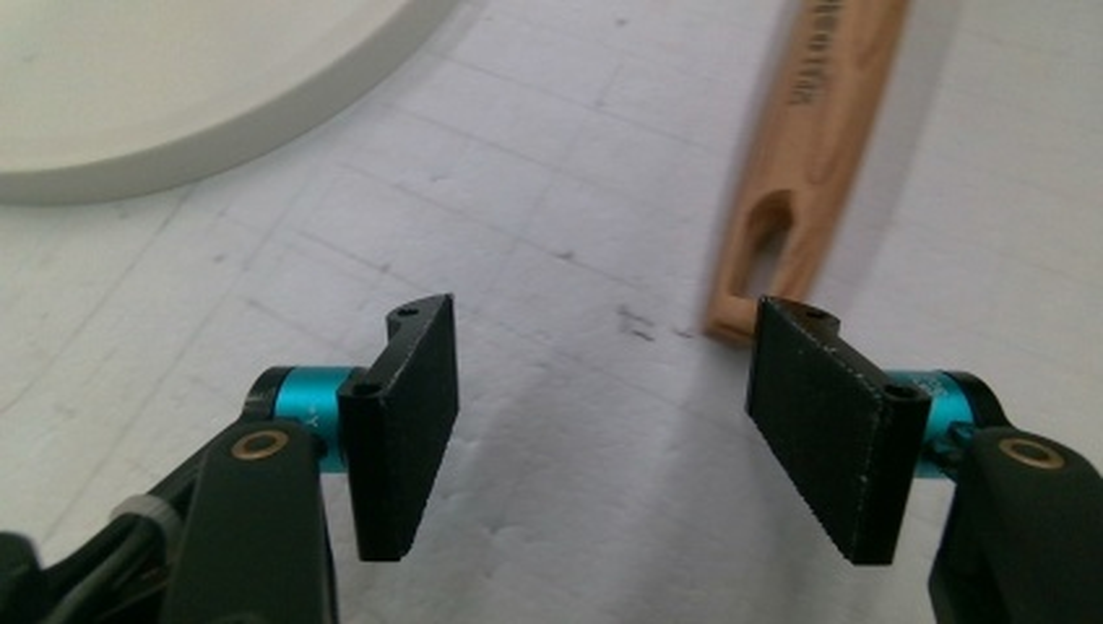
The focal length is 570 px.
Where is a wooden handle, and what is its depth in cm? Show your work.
Pixel: (833, 74)
Edges: (753, 150), (850, 182)
Apparent span = sqrt((850 - 753)**2 + (182 - 150)**2) = 102 px
Actual span ~ 2.0 cm
Distance = focal length * actual span / apparent span = 570 * 2.0 / 102 = 11.2 cm
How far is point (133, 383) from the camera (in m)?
0.121
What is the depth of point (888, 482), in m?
0.066
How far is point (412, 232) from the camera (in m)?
0.130
